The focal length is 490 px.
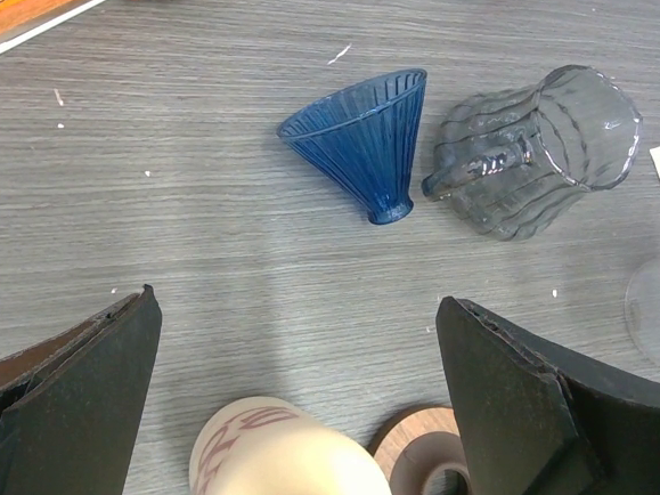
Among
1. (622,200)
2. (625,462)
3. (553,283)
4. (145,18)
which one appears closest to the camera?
(625,462)

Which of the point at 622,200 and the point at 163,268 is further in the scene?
the point at 622,200

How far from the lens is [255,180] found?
0.318m

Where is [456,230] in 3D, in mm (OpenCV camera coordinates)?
(92, -12, 362)

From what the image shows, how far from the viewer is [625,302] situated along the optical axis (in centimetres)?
40.6

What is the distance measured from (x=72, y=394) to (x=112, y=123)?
0.241 m

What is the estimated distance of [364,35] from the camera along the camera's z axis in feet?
1.185

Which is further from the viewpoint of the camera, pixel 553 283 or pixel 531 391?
pixel 553 283

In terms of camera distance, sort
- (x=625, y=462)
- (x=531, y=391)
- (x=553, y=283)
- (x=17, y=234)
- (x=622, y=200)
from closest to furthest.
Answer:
(x=625, y=462), (x=531, y=391), (x=17, y=234), (x=553, y=283), (x=622, y=200)

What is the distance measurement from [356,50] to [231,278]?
0.188 metres

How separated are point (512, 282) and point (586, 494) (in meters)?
0.313

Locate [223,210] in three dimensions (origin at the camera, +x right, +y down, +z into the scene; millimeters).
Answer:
(-67, -23, 308)

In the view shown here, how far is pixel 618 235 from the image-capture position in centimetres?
41.4

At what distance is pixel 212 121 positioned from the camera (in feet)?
1.030

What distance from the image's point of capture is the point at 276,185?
1.056 ft

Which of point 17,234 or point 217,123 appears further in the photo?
point 217,123

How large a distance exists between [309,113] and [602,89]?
7.12 inches

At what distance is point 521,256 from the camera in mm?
379

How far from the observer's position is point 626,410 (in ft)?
0.216

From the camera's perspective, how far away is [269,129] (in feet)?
1.069

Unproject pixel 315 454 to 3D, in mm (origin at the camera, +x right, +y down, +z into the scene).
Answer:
(-6, 79, 188)

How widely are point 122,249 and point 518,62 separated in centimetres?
33.8

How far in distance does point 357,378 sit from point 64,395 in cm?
24.9
